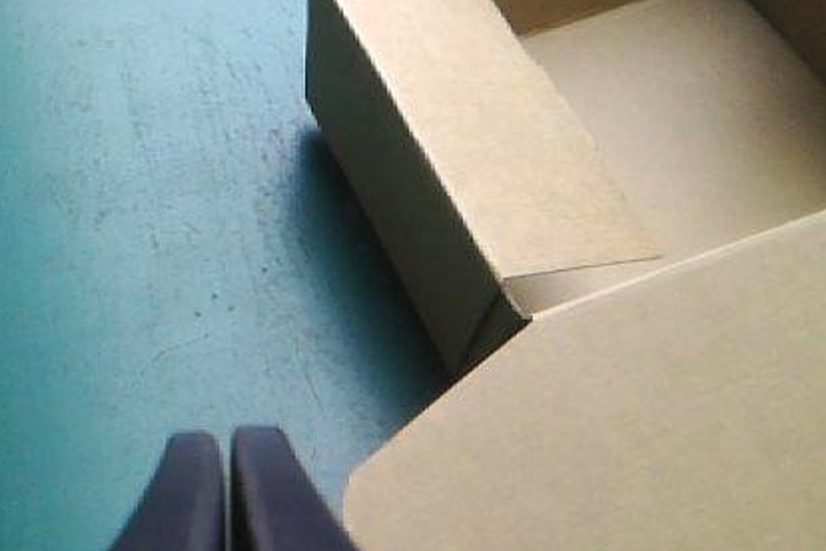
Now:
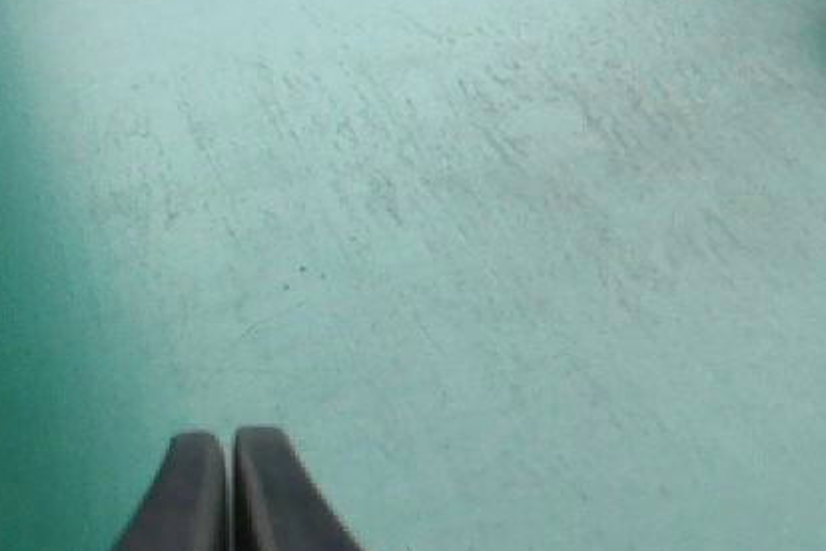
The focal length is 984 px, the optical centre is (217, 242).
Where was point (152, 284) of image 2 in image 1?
[76, 289]
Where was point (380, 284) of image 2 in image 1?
[279, 325]
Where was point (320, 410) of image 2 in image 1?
hidden
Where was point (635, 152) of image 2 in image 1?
hidden
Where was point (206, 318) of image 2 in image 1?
[121, 336]
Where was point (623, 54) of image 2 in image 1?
hidden
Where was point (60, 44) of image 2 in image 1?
out of view
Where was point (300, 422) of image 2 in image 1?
hidden
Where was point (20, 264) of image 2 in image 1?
out of view
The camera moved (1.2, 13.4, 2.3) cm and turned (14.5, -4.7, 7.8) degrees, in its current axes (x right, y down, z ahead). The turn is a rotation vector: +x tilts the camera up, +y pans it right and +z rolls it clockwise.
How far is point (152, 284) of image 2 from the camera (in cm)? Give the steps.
In image 1: (76, 289)
Lens distortion: small
Without the rotation = (76, 289) rotated by (-14.5, 4.7, -7.8) degrees = (178, 559)
Disparity in y = 559 - 284 = 275 px
Pixels from centre = 559 - 242 = 317 px
Depth = (focal length * move down - pixels from centre * move ahead) / disparity = (984 * 13.4 - 317 * 2.3) / 275 = (13185.6 - 729.1) / 275 = 12456.5 / 275 = 45.3 cm
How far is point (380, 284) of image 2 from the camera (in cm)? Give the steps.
In image 1: (279, 325)
Lens distortion: small
Without the rotation = (279, 325) rotated by (-14.5, 4.7, -7.8) degrees = (396, 573)
Disparity in y = 573 - 284 = 289 px
Pixels from centre = 573 - 242 = 331 px
Depth = (focal length * move down - pixels from centre * move ahead) / disparity = (984 * 13.4 - 331 * 2.3) / 289 = (13185.6 - 761.3) / 289 = 12424.3 / 289 = 43.0 cm
